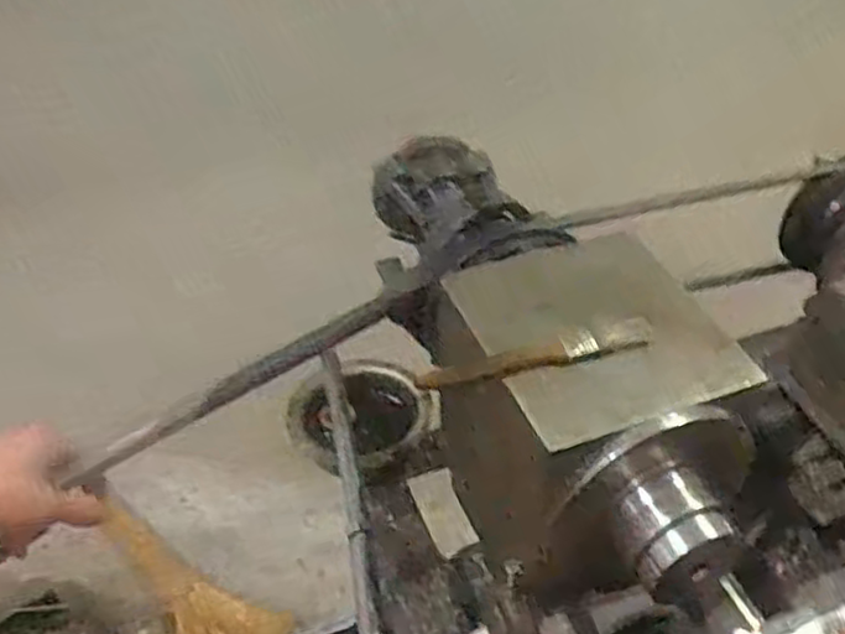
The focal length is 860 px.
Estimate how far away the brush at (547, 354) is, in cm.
53.8
